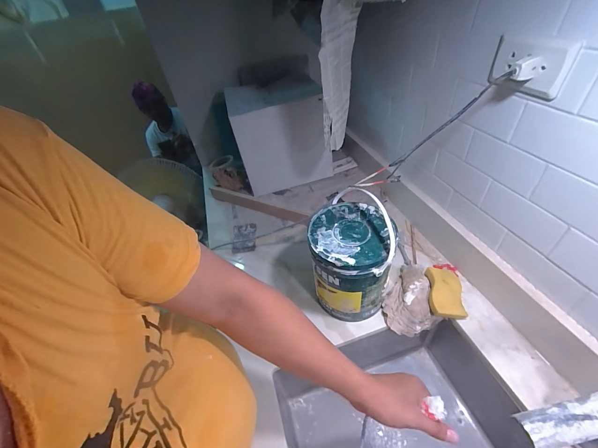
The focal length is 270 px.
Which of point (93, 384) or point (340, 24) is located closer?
point (93, 384)

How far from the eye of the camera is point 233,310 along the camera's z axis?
1.112 feet

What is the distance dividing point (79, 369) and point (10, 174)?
0.438ft

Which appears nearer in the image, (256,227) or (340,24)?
(340,24)

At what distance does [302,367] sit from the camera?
37.5 cm

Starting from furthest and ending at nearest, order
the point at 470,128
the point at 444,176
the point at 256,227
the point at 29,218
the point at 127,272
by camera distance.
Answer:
the point at 256,227
the point at 444,176
the point at 470,128
the point at 127,272
the point at 29,218

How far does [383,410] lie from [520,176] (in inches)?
17.90

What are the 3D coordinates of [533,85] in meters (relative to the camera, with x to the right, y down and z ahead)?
(0.359, -0.213, 0.413)

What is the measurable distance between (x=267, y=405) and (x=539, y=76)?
28.06 inches

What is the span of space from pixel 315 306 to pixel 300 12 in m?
0.805

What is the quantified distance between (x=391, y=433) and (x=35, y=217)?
2.550 feet

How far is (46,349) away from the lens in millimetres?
168

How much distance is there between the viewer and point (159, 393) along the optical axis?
0.877ft

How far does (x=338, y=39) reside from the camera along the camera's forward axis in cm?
54.5

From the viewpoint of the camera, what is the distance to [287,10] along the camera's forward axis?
2.547ft

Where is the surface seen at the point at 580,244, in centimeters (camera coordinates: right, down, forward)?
(43.5, 3.2, 41.7)

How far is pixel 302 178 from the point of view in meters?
1.032

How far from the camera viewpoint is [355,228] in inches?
21.21

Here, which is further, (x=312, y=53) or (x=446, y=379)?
(x=312, y=53)

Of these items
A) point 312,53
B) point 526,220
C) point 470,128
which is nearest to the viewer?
point 526,220

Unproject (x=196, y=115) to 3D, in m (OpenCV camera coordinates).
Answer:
(-0.464, -0.491, 1.222)

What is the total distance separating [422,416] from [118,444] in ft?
1.199

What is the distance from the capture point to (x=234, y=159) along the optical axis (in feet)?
3.887
